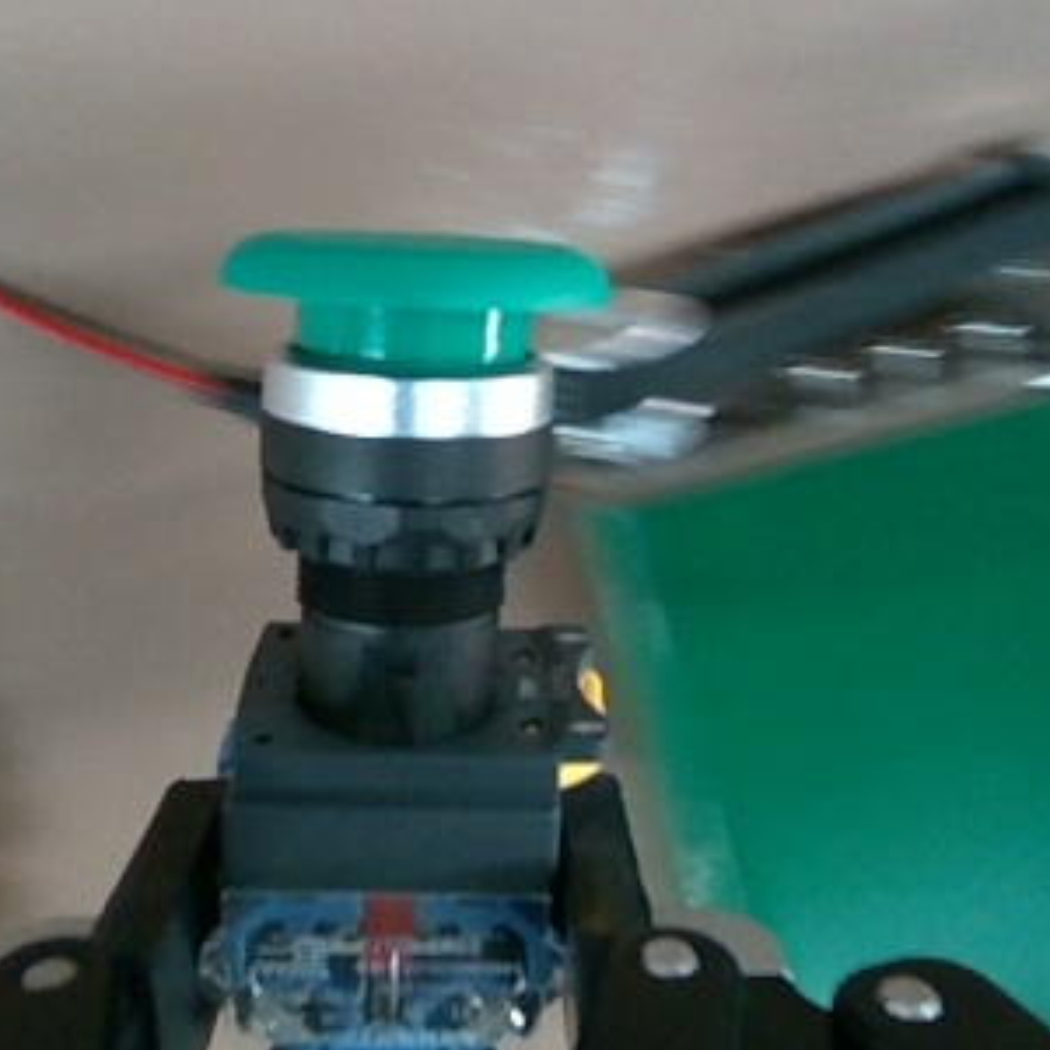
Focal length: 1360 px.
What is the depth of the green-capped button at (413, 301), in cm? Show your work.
Real size ≈ 1.2 cm
Endpoints: (411, 372), (416, 235)
Size in pixels = √((416 - 411)² + (372 - 235)²) = 137 px
Distance = focal length × real size / size in pixels = 1360 × 1.2 / 137 = 11.9 cm
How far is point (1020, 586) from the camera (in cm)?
23.2
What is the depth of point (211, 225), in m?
0.27
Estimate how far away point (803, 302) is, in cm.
21.9
